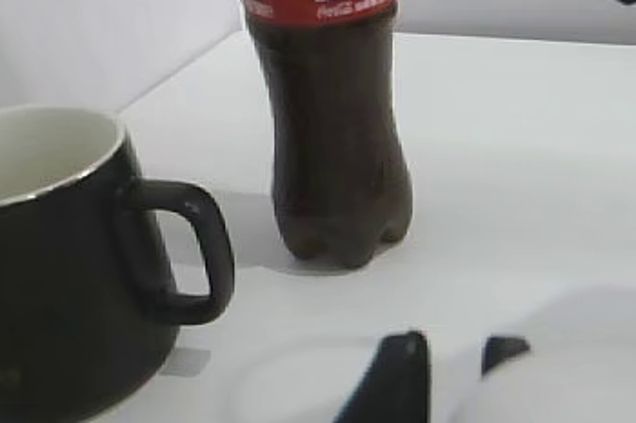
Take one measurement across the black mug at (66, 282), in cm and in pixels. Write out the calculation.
Real span ≈ 11.8 cm
Endpoints: (15, 107), (104, 410)
Span in the image = sqrt((104 - 15)^2 + (410 - 107)^2) = 316 px
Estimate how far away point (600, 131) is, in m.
0.49
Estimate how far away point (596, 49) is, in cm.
60.6
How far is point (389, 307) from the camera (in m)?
0.36
